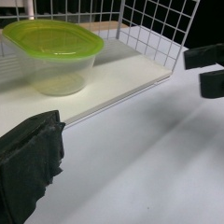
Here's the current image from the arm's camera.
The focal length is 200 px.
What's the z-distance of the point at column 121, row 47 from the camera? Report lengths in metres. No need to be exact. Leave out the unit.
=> 0.42
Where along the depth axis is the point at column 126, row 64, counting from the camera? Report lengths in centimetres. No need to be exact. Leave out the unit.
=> 37
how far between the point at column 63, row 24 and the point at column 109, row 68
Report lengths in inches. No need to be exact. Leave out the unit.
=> 4
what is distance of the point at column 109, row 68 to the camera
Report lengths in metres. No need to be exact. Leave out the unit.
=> 0.35
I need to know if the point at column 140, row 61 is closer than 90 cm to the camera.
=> Yes
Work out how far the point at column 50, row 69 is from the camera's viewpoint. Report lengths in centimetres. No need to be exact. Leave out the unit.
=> 24
